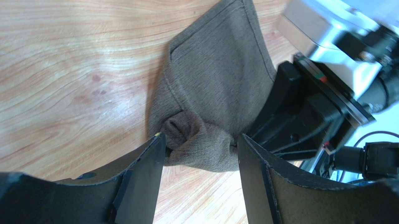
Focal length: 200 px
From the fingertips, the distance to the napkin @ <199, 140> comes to 3.1 centimeters.
